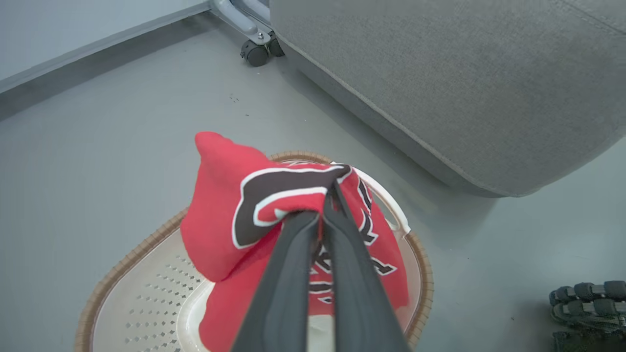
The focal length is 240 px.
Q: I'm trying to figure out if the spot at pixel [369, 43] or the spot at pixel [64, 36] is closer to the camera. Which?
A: The spot at pixel [369, 43]
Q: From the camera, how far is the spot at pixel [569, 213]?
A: Around 47.5 cm
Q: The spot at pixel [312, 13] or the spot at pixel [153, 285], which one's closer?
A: The spot at pixel [153, 285]
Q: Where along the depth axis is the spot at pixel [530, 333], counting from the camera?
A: Around 36.0 cm
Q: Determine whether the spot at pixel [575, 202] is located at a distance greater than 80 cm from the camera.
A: No
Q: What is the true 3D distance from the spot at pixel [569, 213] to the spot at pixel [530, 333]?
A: Around 27.8 cm
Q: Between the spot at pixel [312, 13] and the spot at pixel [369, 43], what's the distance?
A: Around 11.7 cm
